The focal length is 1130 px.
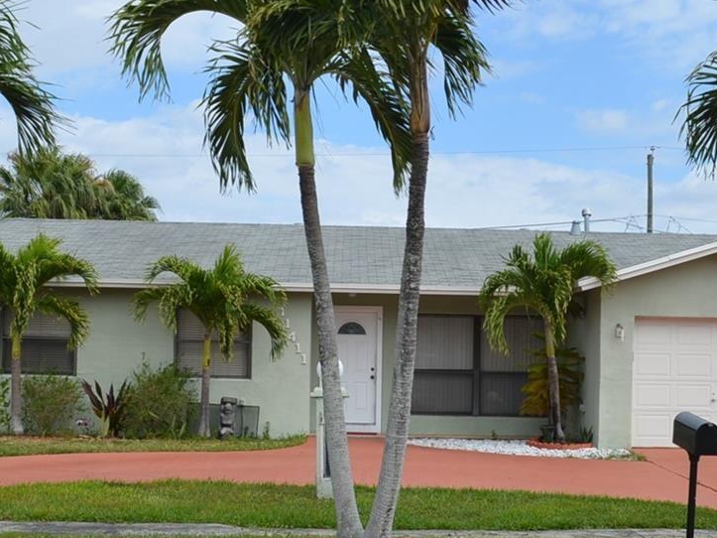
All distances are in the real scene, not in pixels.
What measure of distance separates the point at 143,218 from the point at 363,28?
96.9ft

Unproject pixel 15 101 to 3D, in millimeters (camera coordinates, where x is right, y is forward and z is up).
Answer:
(-2971, 9958, 1440)

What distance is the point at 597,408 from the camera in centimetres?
1717

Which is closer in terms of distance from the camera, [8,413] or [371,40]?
[371,40]

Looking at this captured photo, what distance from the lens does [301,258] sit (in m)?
20.1

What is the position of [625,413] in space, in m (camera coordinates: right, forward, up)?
(4.06, 17.04, -2.20)

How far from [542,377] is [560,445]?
1.40 meters

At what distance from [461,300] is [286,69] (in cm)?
1100

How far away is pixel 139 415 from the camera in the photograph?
59.2 feet

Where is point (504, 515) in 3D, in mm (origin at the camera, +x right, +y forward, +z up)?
(1381, 10567, -2333)

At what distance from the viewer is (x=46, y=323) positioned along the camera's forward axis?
61.5 ft

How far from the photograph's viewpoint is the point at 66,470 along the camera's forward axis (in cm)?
1378

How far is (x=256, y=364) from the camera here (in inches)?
732

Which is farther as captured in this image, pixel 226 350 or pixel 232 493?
pixel 226 350

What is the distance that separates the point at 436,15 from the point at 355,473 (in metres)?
7.00

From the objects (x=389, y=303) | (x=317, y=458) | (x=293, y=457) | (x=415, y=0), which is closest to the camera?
(x=415, y=0)

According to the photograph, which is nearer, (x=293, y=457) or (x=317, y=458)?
(x=317, y=458)

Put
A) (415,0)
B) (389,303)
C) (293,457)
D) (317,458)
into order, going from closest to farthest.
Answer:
(415,0), (317,458), (293,457), (389,303)

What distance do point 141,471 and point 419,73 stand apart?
713cm

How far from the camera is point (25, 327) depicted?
1800 centimetres

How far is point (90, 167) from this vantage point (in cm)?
3424

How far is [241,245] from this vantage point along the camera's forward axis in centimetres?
2141

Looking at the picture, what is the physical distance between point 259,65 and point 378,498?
3.38m
